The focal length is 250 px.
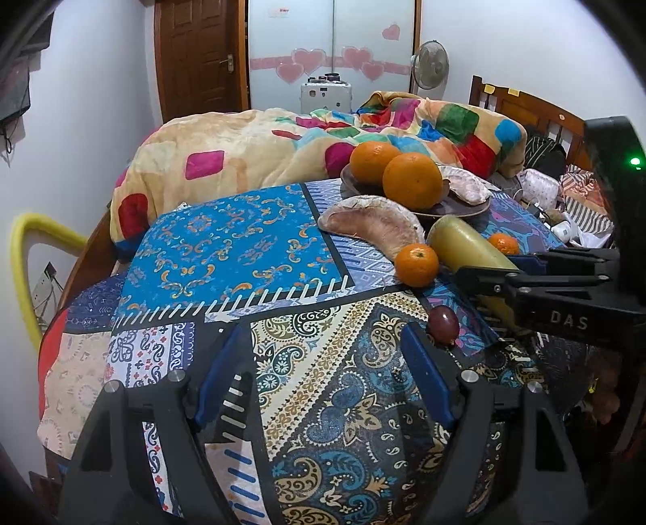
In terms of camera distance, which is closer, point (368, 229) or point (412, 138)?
point (368, 229)

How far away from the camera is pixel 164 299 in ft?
0.555

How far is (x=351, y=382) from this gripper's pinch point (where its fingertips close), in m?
0.036

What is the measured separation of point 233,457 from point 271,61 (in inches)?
85.80

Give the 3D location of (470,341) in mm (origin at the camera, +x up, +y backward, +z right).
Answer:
(-54, -138, 98)

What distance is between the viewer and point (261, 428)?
0.337 ft

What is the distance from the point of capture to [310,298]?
175 millimetres

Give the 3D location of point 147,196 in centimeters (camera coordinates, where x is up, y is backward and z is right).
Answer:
(15.2, -46.5, -41.8)

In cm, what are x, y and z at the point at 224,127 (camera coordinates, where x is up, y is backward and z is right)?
(40.1, -62.9, -30.1)

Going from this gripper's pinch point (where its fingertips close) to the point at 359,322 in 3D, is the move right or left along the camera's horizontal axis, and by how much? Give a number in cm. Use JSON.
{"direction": "right", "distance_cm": 2.3}

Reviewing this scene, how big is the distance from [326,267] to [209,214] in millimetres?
163

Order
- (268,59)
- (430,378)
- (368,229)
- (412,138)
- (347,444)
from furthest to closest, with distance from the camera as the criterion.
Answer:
(268,59), (412,138), (368,229), (347,444), (430,378)

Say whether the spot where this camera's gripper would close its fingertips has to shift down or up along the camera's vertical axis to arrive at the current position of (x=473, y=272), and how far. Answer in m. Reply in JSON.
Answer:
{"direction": "up", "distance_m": 0.026}

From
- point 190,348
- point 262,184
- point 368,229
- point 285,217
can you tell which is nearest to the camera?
point 190,348

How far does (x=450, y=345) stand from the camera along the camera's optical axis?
13.7 cm

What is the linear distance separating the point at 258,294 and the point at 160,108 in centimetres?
280.2

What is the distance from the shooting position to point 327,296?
176 mm

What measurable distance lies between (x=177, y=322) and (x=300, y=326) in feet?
0.297

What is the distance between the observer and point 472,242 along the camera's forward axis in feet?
0.520

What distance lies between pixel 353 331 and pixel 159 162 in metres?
0.616

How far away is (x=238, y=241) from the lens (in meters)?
0.227

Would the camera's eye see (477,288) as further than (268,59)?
No

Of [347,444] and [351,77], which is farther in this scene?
[351,77]

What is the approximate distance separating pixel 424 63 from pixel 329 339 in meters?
1.945

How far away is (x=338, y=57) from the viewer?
153.1 cm

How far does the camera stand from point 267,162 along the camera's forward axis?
1.596ft

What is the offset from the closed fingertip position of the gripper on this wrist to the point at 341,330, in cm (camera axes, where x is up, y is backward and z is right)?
(-1.0, -2.2, 1.2)
